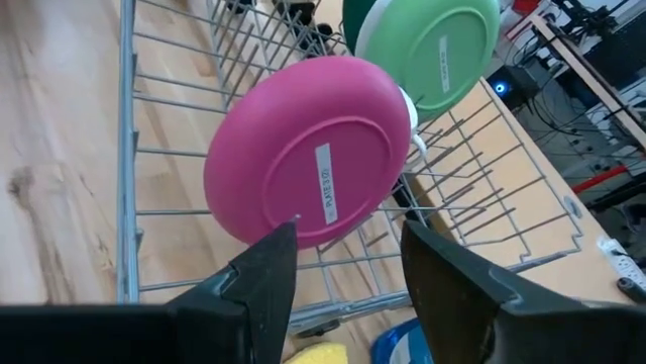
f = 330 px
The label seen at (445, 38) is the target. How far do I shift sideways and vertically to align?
right by 162 mm and up by 83 mm
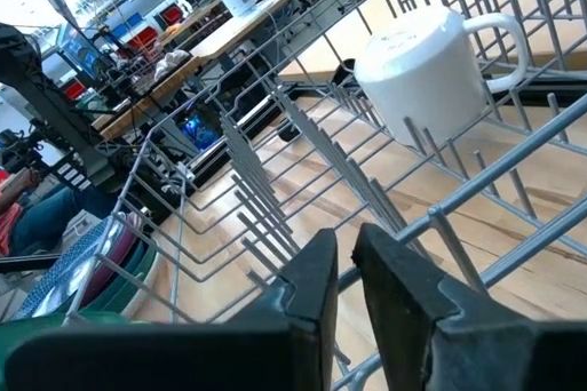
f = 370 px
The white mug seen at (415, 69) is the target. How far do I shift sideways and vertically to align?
right by 68 mm and up by 39 mm
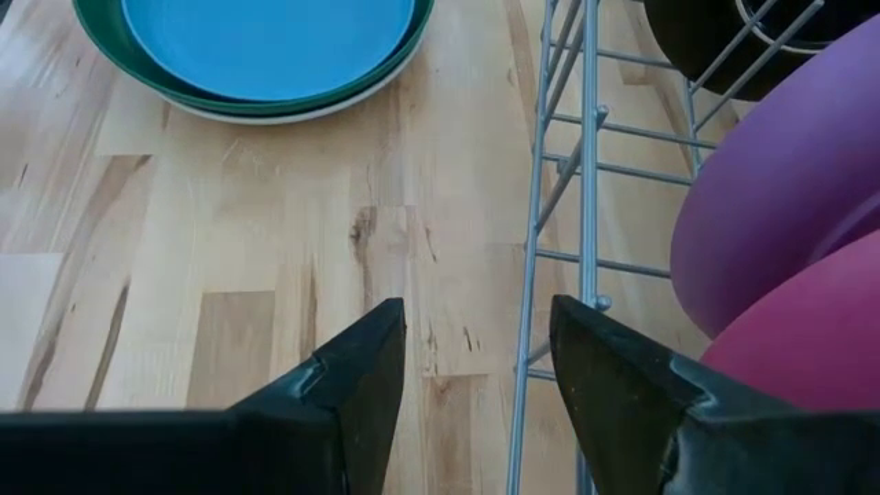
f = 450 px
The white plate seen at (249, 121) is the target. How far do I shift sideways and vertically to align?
left by 136 mm and up by 31 mm
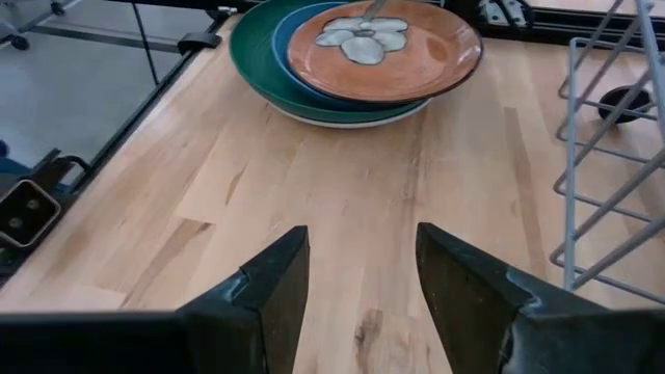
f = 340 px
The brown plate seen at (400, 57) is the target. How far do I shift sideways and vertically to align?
right by 63 mm and up by 59 mm
